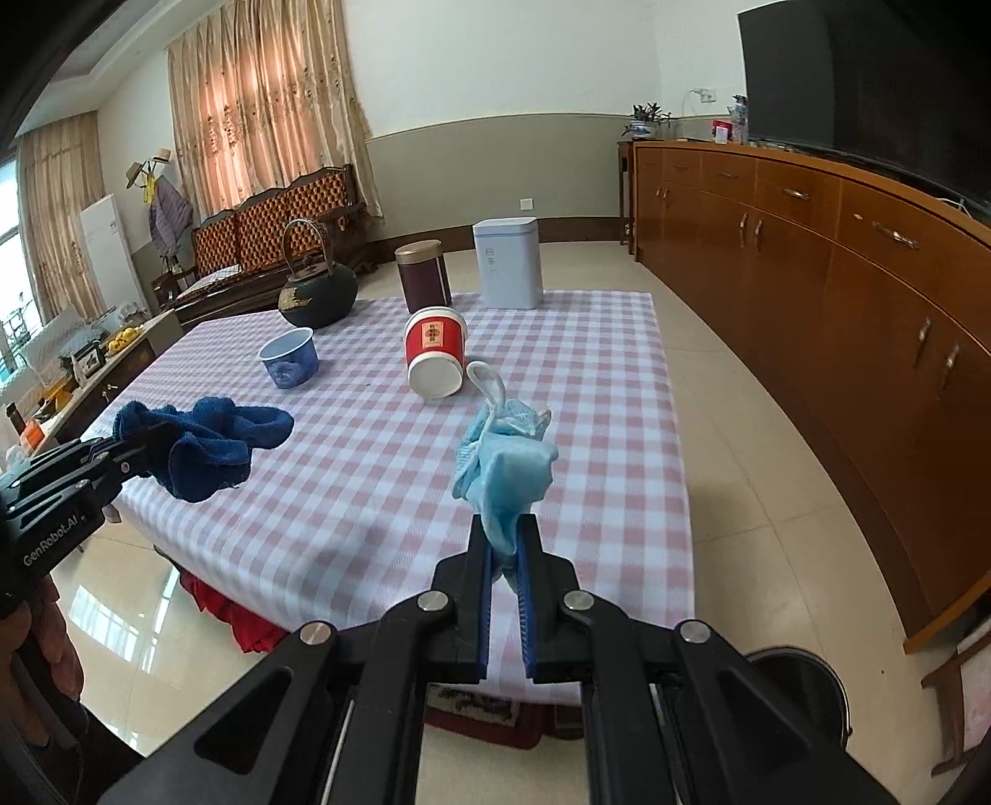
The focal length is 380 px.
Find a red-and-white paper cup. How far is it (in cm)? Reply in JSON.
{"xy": [435, 330], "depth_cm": 36.3}
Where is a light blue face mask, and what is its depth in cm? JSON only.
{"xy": [503, 459], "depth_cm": 11.1}
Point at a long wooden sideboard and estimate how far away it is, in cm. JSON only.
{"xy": [748, 249], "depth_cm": 96.2}
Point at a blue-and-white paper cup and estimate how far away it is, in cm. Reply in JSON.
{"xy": [290, 359], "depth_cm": 41.5}
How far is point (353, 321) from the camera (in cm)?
57.7
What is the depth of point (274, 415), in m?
0.203
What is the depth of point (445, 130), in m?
1.964
